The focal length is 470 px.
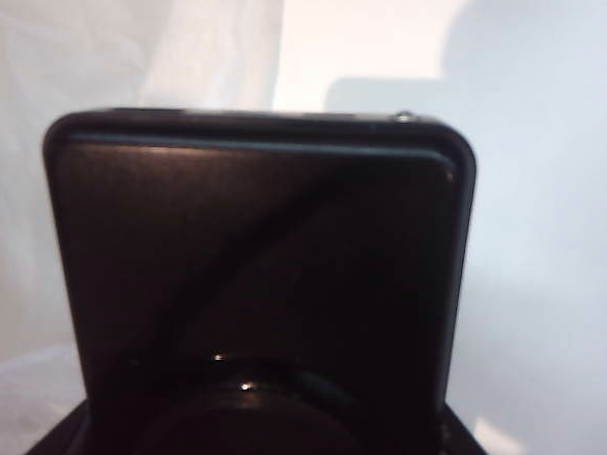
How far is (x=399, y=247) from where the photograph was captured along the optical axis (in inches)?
2.85

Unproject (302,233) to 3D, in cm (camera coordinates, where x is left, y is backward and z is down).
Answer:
(0.0, -7.3, 0.1)

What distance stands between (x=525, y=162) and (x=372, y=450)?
4.06 inches

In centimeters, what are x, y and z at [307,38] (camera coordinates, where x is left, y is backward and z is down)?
(-0.1, -17.4, -7.0)

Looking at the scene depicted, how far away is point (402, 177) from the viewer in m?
0.069

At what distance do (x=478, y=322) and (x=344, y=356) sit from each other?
0.319 feet

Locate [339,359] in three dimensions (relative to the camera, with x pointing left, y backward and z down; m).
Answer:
(-0.006, -0.079, 0.022)

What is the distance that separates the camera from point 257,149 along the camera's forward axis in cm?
7.0

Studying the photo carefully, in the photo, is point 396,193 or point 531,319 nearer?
point 396,193

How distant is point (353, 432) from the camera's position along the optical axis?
0.270 ft

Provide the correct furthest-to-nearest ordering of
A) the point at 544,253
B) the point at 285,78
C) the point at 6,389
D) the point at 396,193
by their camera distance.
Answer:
the point at 6,389
the point at 285,78
the point at 544,253
the point at 396,193

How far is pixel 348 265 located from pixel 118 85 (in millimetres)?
176

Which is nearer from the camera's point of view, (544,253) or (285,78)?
(544,253)

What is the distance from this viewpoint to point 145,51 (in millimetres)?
200

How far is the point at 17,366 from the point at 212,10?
0.239 meters

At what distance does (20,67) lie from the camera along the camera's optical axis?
23.4cm

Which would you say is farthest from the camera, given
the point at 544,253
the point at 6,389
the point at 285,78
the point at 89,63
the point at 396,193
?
the point at 6,389

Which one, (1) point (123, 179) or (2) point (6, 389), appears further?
(2) point (6, 389)

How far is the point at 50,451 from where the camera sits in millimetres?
80

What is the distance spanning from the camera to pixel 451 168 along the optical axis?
0.224 ft

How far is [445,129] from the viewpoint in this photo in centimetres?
6.9

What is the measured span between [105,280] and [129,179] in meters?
0.019

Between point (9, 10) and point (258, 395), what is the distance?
0.793 feet
